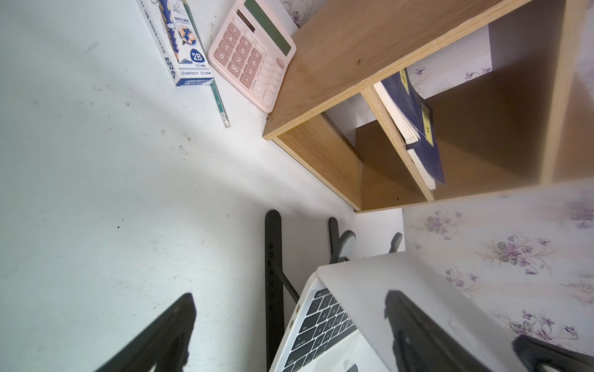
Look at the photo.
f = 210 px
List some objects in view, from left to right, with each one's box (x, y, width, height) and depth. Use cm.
pink calculator: [208, 0, 88, 113]; 32.8 cm
black laptop stand: [265, 210, 90, 160]; 29.7 cm
dark blue book: [374, 69, 47, 75]; 27.1 cm
dark blue book: [407, 87, 38, 98]; 36.2 cm

